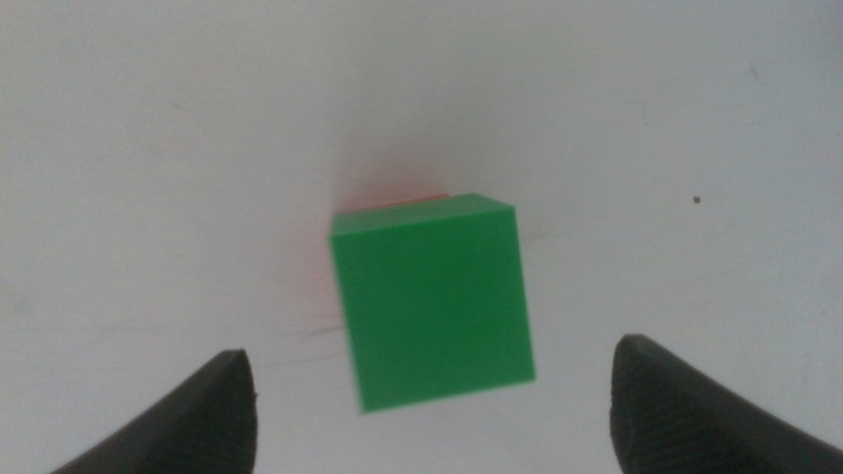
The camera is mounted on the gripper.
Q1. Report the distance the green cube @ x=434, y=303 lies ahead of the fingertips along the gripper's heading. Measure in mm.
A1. 36 mm

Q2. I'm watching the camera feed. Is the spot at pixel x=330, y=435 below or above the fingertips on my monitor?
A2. below

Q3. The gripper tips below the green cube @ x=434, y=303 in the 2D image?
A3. yes

